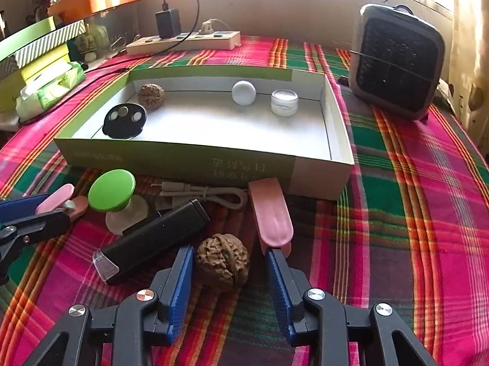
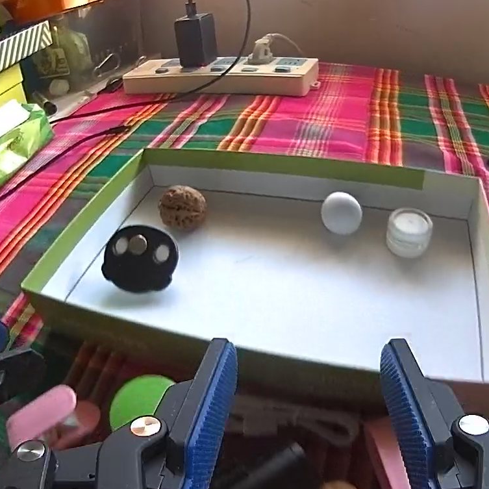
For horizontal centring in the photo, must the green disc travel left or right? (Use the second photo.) right
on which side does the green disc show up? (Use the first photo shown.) left
